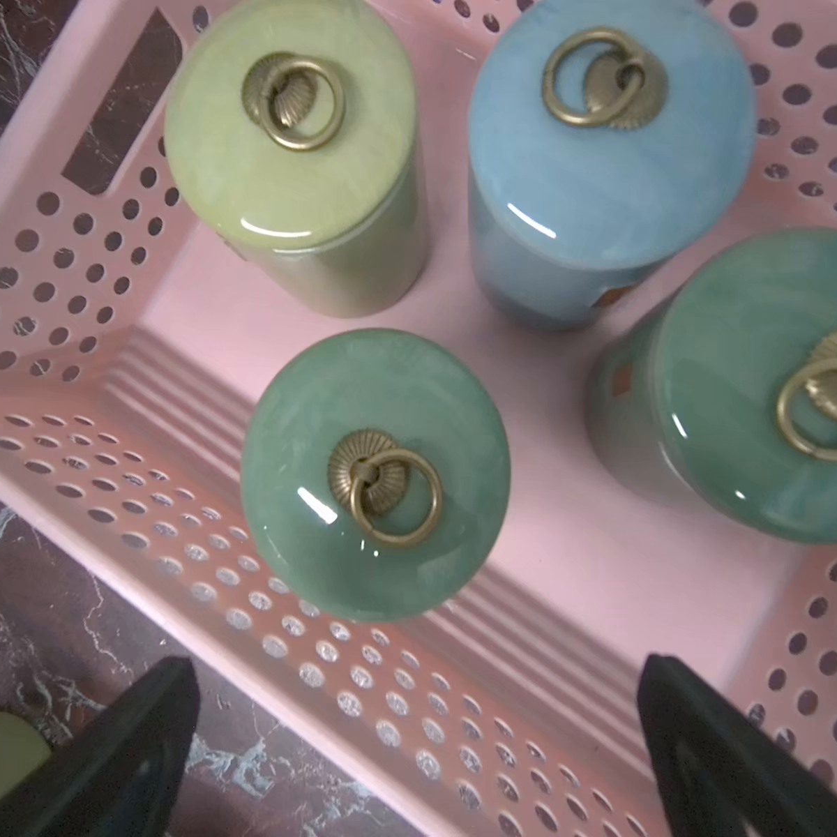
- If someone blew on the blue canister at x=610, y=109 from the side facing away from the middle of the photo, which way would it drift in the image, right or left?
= left
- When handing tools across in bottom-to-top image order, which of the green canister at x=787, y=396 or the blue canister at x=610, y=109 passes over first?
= the green canister
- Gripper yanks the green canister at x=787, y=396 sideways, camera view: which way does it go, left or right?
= left
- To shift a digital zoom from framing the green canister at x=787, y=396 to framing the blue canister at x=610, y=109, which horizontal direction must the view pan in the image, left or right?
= left
